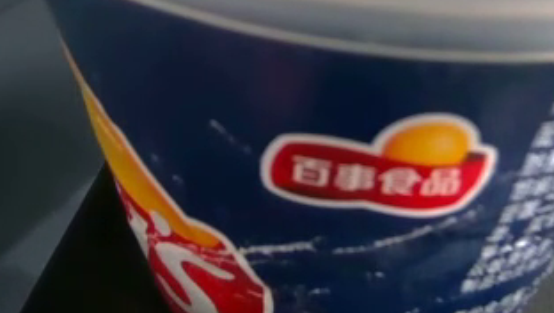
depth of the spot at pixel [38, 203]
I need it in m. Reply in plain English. In camera coordinates, the spot at pixel [38, 203] has a depth of 0.297m.
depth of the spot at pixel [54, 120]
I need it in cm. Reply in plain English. In camera coordinates, the spot at pixel [54, 120] has a depth of 33.4cm.
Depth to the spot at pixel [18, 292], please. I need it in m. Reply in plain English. The spot at pixel [18, 292] is at a depth of 0.264m.
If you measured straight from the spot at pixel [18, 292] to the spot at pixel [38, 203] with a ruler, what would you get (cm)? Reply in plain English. Taking depth into account, the spot at pixel [18, 292] and the spot at pixel [38, 203] are 5.0cm apart.
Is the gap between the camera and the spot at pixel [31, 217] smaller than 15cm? No
